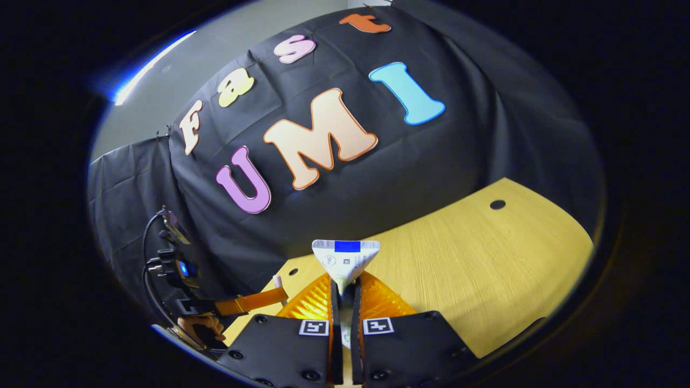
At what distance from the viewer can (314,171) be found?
0.593m

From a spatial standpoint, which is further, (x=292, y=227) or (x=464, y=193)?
(x=292, y=227)

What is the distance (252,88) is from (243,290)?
1.263m

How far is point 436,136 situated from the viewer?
490 millimetres

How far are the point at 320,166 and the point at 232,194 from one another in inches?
16.69

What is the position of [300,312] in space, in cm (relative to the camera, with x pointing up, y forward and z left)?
(-7.5, 7.7, 2.5)

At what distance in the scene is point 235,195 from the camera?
2.099ft

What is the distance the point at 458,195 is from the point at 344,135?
48.1cm

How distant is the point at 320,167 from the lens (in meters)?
0.587

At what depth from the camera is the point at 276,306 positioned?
0.461 meters

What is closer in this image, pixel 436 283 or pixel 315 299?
pixel 315 299

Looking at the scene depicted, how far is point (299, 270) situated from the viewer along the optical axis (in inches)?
25.52

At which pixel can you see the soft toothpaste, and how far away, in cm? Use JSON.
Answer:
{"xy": [345, 257], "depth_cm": 11.3}

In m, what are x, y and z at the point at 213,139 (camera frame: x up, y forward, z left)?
(0.296, 0.549, 0.575)

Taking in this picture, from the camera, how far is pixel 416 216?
603 millimetres

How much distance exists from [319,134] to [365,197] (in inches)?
11.65

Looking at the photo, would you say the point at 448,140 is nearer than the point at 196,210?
Yes

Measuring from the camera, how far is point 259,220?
67.9cm
